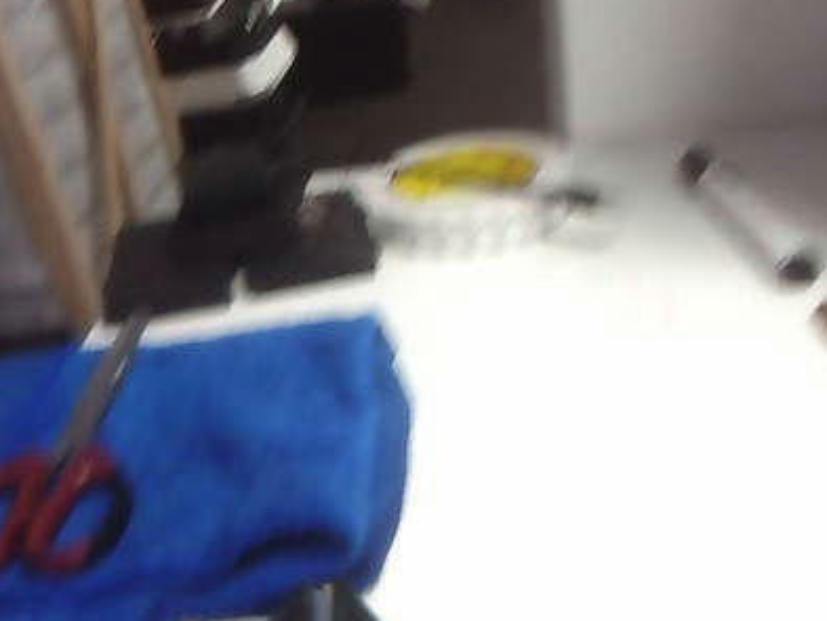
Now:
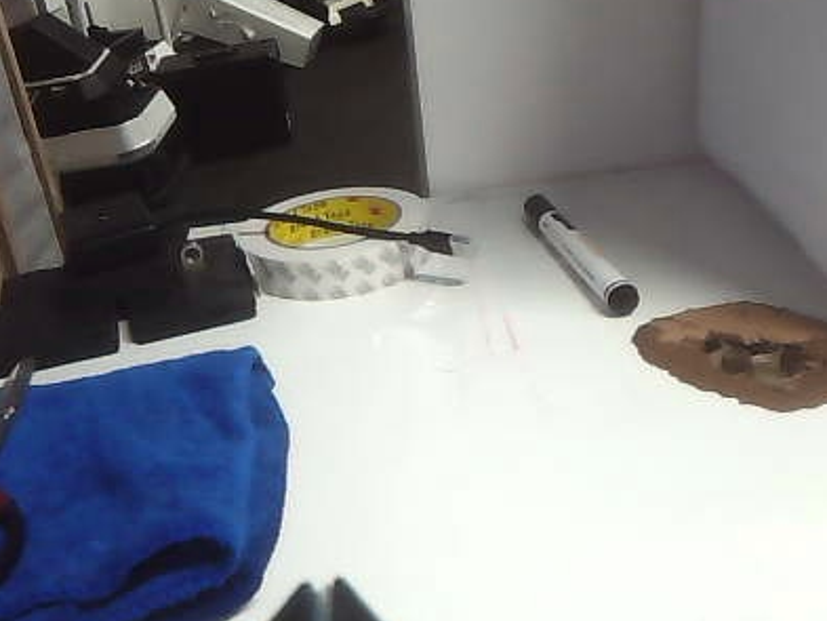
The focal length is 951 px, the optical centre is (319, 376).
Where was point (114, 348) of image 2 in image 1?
[231, 299]
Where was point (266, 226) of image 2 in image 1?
[389, 178]
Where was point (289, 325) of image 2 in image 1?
[414, 283]
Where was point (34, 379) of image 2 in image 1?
[145, 338]
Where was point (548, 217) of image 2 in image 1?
[709, 175]
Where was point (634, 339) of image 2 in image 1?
[814, 316]
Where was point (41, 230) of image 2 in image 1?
[158, 171]
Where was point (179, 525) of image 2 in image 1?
[295, 507]
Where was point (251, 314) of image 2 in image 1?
[372, 271]
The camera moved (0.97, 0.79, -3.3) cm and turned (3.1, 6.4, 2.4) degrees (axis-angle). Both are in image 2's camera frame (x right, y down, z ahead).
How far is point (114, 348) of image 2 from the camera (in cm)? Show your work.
Match in image 1: (231, 299)
Lens distortion: small
Corrected for the turn = (231, 299) rotated by (-3.1, -6.4, -2.4) degrees = (121, 356)
Disparity in y = 356 - 348 = 8 px, too small to triangulate
Depth: about 54.9 cm
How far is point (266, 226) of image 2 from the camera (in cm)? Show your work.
Match in image 1: (389, 178)
Lens distortion: small
Corrected for the turn = (389, 178) rotated by (-3.1, -6.4, -2.4) degrees = (275, 231)
Disparity in x = 275 - 266 = 9 px, too small to triangulate
Depth: about 61.5 cm
